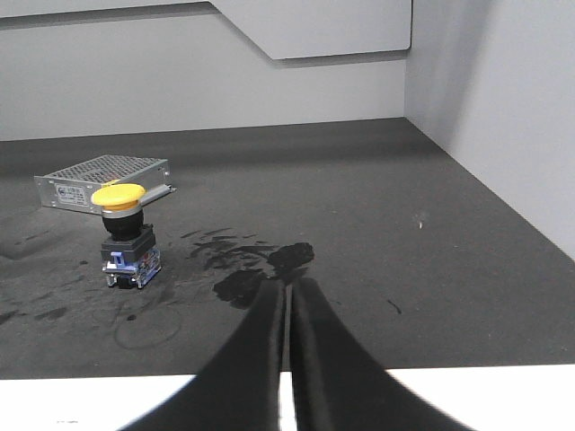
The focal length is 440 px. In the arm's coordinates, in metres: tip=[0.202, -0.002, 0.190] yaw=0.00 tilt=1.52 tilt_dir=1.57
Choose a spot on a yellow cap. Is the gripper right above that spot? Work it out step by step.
Yellow cap: pixel (119, 197)
Where the gripper would land: below the image
Offset right in the image ≈ -0.124 m
Offset up in the image ≈ 0.207 m
Image right, in the arm's axes = (cos(yaw), sin(yaw)) = (cos(0.00), sin(0.00)) = (1.000, 0.000)
Image up, in the arm's axes = (-sin(yaw), cos(yaw)) = (0.000, 1.000)
Move = offset right × image right + offset up × image up = -0.124 × (1.000, 0.000) + 0.207 × (0.000, 1.000) = (-0.124, 0.207) m
New position = tip + move = (0.202, -0.002) + (-0.124, 0.207) = (0.078, 0.205) m
Distance to move = √((-0.124)² + 0.207²) = 0.241 m
Lined up (within 0.02 m)? 0.241 ≥ 0.02, so no
